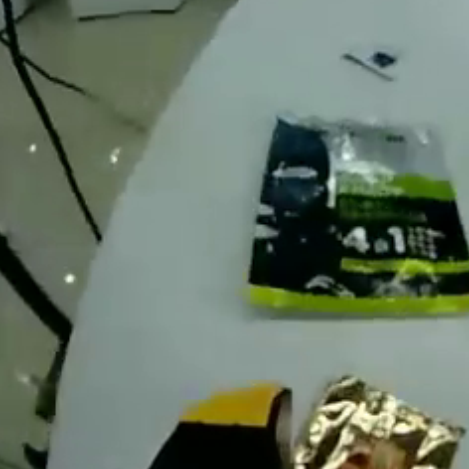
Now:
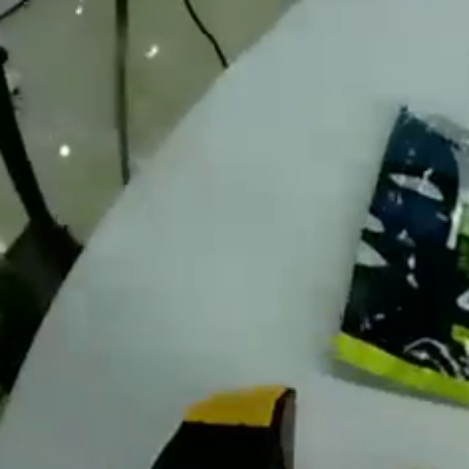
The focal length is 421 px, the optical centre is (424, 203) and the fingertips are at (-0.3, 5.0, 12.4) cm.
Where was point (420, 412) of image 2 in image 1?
[325, 327]
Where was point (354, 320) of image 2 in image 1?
[259, 276]
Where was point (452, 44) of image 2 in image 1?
[320, 49]
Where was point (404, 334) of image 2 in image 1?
[302, 277]
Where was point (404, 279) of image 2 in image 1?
[294, 239]
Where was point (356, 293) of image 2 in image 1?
[257, 258]
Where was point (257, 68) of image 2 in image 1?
[165, 136]
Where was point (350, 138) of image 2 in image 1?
[244, 154]
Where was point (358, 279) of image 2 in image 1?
[258, 248]
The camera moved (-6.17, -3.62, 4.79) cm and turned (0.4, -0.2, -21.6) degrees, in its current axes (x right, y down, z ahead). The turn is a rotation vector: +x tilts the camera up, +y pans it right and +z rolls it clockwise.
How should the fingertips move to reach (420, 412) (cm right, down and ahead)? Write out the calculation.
In image 1: (325, 327)
Lens distortion: noticeable, but triangulation still works here
With the camera's turn undone = (325, 327) rotated by (-0.4, 0.2, 21.6) degrees = (287, 285)
Disparity in x = 287 - 420 = -133 px
Pixels from centre = 287 - 424 = -137 px
Depth = (focal length * move right - pixels from centre * move ahead) / disparity = (421 * (-6.17) - (-137) * 4.79) / (-133) = (-2597.57 - (-656.23)) / (-133) = -1941.34 / (-133) = 14.6 cm
Right of the camera ~ -0.2 cm
Down from the camera ~ 7.9 cm
From the fingertips = (right, down, depth) - fingertips = (-0.2, 7.9, 14.6) - (-0.3, 5.0, 12.4) = (0.1, 2.9, 2.2) cm
Is that point where the fingertips would close? no
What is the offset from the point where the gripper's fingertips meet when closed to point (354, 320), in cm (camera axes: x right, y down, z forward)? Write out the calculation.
In image 1: (259, 276)
Lens distortion: too large to triangulate
Depth by eye ~ 14.2 cm
Right of the camera ~ -2.5 cm
Down from the camera ~ 4.1 cm
From the fingertips = (right, down, depth) - fingertips = (-2.5, 4.1, 14.2) - (-0.3, 5.0, 12.4) = (-2.2, -0.9, 1.8) cm
Is that point where the fingertips would close? no
